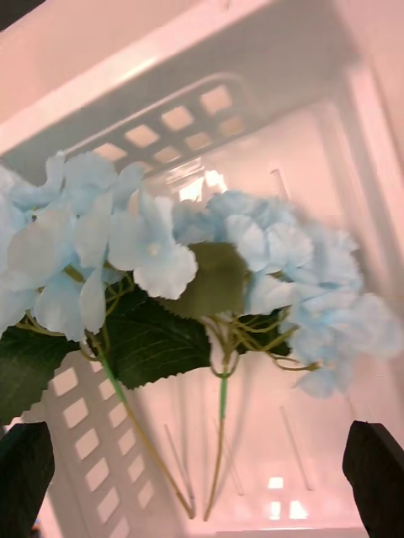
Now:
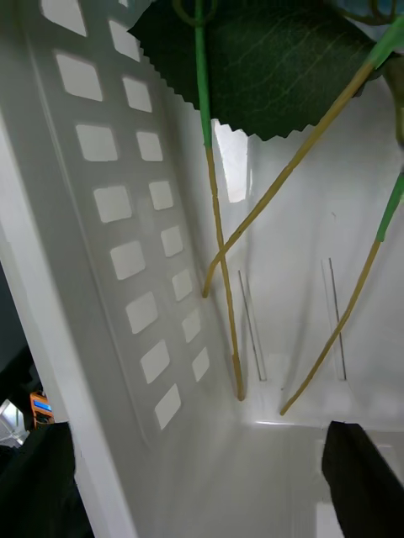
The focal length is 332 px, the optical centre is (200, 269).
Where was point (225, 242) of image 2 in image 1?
hidden
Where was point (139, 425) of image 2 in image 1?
out of view
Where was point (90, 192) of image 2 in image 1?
[62, 413]
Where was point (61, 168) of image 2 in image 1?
[45, 409]
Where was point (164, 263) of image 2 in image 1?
[112, 433]
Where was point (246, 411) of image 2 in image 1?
[185, 523]
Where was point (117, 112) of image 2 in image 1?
[76, 353]
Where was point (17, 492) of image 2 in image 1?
on the gripper
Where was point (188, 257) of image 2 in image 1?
[131, 420]
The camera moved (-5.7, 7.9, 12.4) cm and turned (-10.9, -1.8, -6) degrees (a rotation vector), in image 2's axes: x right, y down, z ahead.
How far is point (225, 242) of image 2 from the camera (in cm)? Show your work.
In image 1: hidden, so can't triangulate
Estimated depth ~ 19.7 cm
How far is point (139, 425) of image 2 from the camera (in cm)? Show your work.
In image 1: out of view, so can't triangulate
Estimated depth ~ 14.4 cm
